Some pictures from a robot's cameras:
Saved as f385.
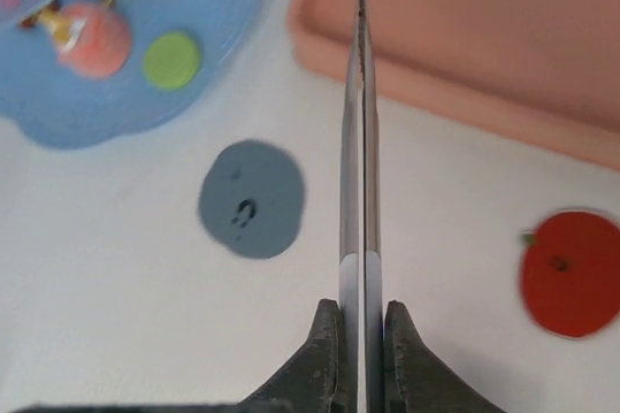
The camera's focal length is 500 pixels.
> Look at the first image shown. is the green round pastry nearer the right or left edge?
Left
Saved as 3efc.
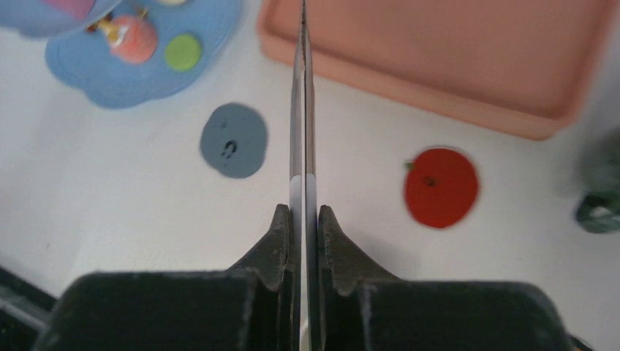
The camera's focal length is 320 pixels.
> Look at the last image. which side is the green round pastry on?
Left
